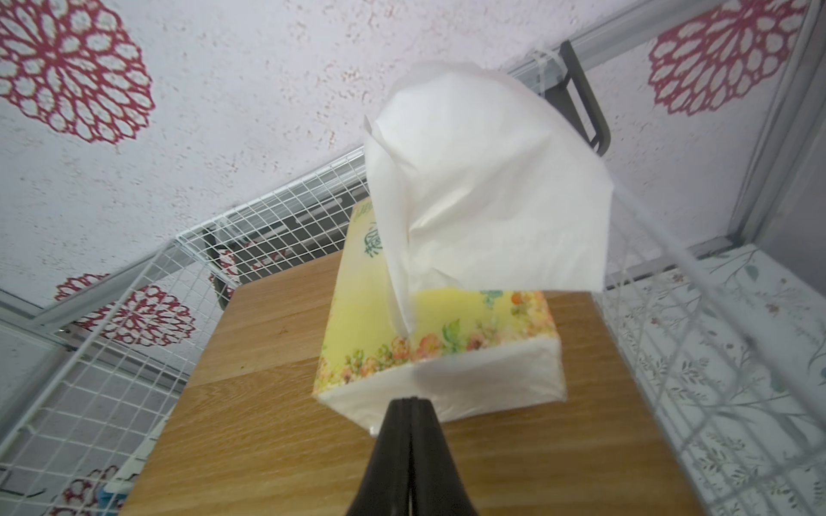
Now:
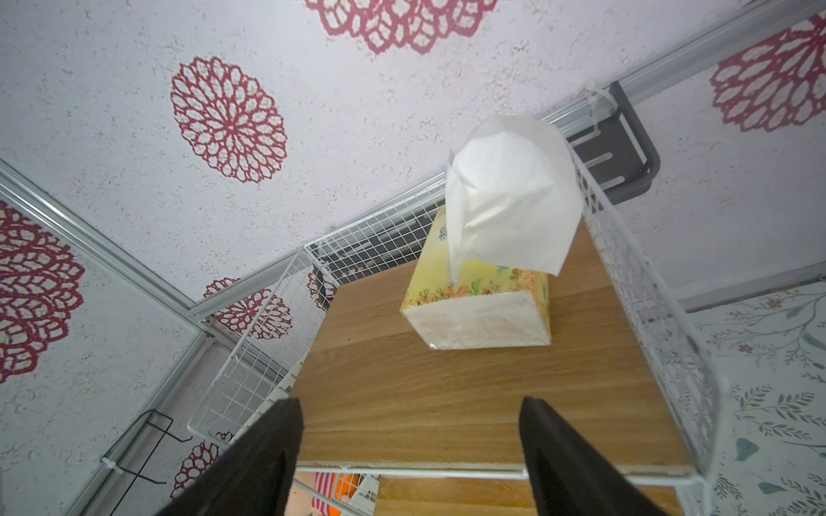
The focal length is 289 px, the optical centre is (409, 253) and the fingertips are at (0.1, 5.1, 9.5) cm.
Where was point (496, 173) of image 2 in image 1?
[445, 139]
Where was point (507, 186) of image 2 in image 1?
[467, 157]
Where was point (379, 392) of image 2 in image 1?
[276, 451]
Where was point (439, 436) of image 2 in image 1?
out of view
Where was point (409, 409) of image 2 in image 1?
[319, 485]
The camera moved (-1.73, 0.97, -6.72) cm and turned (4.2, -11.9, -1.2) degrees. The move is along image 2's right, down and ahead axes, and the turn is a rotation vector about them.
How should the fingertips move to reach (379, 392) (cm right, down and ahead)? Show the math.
In image 1: (276, 451)
Lens distortion: small
With the camera's turn undone = (276, 451) rotated by (-4.2, 11.9, 1.2) degrees = (334, 465)
Parallax in y = 465 - 392 = 73 px
Pixels from centre = 465 - 253 = 212 px
Depth = (focal length · move down - pixels from centre · move ahead) / parallax = (289 · 0.97 - 212 · (-6.72)) / 73 = (280.33 - (-1424.64)) / 73 = 1704.97 / 73 = 23.4 cm
Right of the camera ≈ -2.4 cm
Down from the camera ≈ 10.5 cm
From the fingertips = (right, down, depth) - fingertips = (-2.4, 10.5, 23.4) - (0.1, 5.1, 9.5) = (-2.5, 5.4, 13.9) cm
Between the fingers? no
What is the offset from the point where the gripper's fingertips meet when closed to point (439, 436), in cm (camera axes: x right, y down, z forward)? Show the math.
In image 1: out of view, so can't triangulate
Depth by eye ≈ 18.2 cm
Right of the camera ≈ 1.9 cm
Down from the camera ≈ 10.8 cm
From the fingertips = (right, down, depth) - fingertips = (1.9, 10.8, 18.2) - (0.1, 5.1, 9.5) = (1.8, 5.7, 8.7) cm
Between the fingers? no
